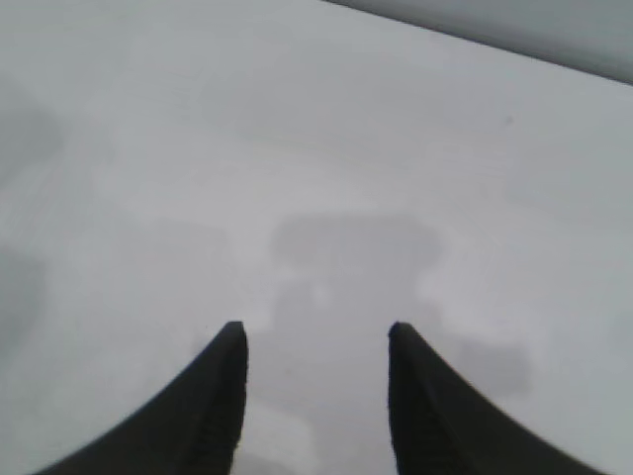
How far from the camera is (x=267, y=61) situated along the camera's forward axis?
31.9 cm

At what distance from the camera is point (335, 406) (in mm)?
274

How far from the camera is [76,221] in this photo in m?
0.302

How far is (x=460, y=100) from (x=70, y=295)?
0.836ft

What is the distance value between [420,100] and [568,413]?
0.630 ft

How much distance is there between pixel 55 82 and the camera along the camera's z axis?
0.324m

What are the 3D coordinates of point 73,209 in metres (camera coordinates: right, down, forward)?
(-0.146, -0.010, 0.304)

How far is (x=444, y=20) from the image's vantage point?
1.123 feet

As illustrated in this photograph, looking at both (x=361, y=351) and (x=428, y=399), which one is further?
(x=361, y=351)

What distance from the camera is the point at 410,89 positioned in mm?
309

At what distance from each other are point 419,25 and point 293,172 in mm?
142

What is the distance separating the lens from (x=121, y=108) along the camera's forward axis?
0.317 meters

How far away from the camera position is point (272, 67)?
0.318 m

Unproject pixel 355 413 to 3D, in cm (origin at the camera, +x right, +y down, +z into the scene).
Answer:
(1.9, 10.0, 27.3)

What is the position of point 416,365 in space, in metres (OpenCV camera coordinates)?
(0.019, 0.027, 0.099)

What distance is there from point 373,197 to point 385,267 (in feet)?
0.139

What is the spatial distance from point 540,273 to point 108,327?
0.802 feet

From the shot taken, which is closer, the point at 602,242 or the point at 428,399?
the point at 428,399

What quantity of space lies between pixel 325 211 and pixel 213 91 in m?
0.105

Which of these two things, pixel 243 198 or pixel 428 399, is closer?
pixel 428 399

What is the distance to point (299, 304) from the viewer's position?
11.24 inches
